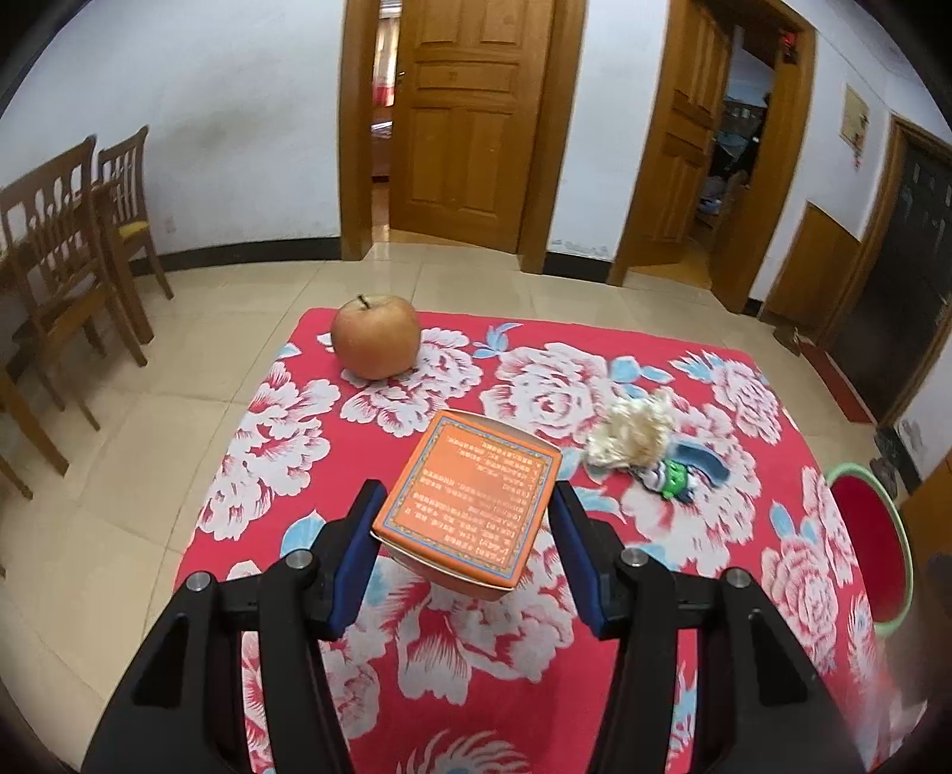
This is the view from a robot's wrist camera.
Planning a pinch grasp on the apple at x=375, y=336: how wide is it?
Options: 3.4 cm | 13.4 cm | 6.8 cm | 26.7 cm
6.8 cm
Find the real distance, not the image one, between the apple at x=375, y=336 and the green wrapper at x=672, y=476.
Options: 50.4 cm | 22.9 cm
22.9 cm
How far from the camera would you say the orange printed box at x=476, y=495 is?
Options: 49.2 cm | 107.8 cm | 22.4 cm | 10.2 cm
10.2 cm
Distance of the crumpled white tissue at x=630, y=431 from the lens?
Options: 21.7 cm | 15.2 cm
21.7 cm
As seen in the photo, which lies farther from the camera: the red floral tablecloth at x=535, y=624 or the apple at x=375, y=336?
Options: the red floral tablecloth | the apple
the apple
